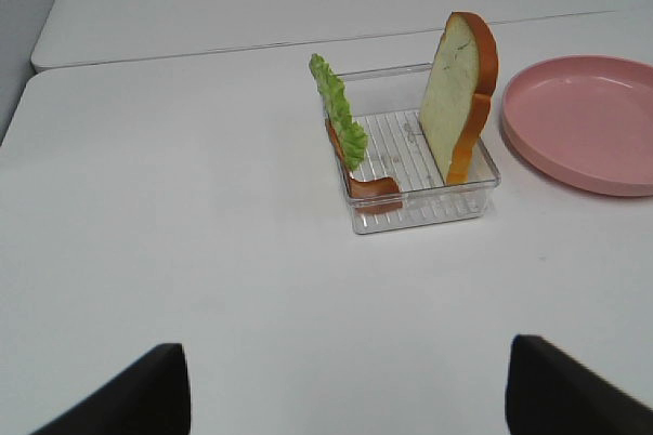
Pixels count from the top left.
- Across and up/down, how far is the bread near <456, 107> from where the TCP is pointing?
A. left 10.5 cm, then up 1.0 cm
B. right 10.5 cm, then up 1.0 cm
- B.
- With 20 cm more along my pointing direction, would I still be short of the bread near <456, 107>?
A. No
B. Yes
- B.
